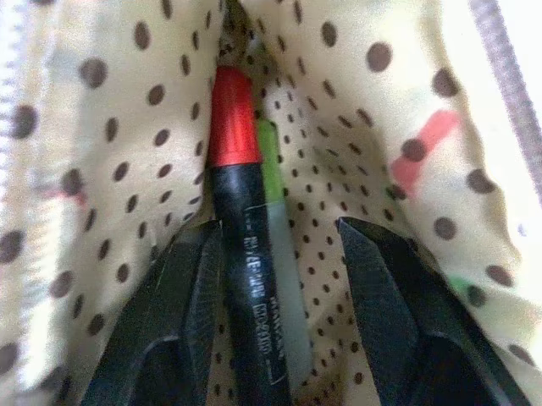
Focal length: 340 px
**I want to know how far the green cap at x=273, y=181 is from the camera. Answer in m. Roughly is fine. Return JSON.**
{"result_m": 0.13}

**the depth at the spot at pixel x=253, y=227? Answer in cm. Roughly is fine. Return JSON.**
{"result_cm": 11}

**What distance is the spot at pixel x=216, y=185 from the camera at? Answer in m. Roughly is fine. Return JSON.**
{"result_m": 0.11}

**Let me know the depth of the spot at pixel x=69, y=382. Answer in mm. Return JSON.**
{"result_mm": 65}

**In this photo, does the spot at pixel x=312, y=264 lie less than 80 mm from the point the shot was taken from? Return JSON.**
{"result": false}

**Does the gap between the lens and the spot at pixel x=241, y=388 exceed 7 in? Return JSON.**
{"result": false}

